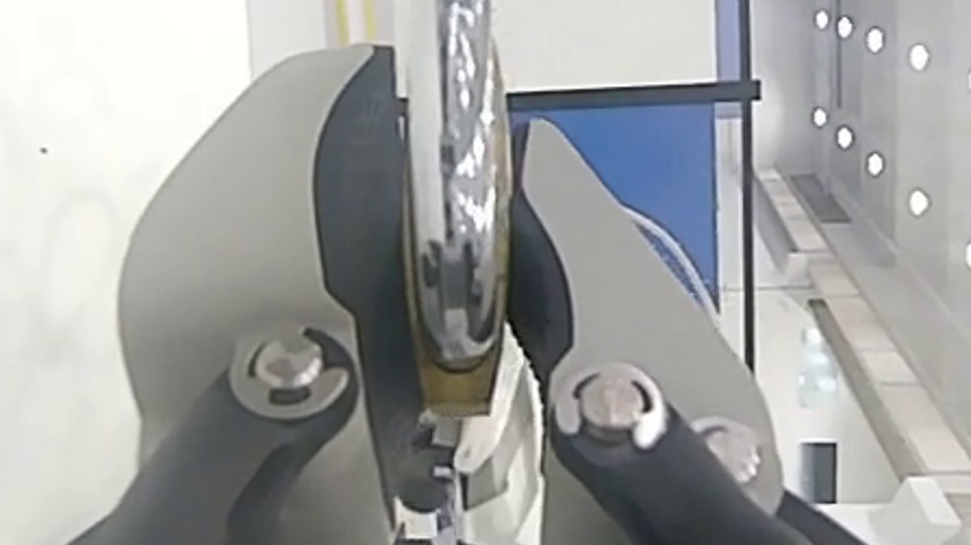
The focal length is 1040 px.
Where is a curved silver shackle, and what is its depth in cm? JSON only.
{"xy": [461, 159], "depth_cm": 10.7}
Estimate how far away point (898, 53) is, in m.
6.978
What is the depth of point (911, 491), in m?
6.050
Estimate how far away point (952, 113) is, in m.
6.577
